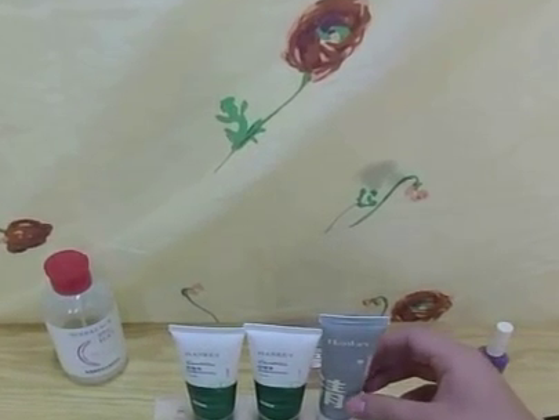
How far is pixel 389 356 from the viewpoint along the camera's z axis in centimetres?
50.4

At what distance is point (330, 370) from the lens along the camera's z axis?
1.561ft

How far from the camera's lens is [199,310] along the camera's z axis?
767mm

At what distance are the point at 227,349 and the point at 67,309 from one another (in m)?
0.26

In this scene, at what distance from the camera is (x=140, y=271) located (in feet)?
2.35

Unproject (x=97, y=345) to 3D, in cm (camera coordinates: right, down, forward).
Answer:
(-19.0, 15.7, 65.6)

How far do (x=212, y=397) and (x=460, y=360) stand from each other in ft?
0.60

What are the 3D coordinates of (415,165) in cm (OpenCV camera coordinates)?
(12.3, -4.4, 63.9)

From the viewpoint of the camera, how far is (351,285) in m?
0.76

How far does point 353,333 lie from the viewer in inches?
17.81

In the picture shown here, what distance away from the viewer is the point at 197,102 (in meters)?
0.57

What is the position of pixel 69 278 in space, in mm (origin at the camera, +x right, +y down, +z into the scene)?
(-206, 73, 619)

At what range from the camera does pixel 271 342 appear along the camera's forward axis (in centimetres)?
46.4

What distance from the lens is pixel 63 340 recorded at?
2.120ft
